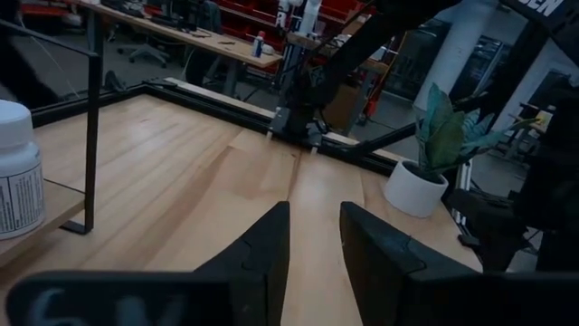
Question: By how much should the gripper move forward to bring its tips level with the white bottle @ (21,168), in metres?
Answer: 0.09 metres.

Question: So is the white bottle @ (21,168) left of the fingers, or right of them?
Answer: Left.

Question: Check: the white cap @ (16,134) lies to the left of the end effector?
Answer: Yes.

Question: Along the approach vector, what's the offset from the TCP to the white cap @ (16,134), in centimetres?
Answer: 9 centimetres.

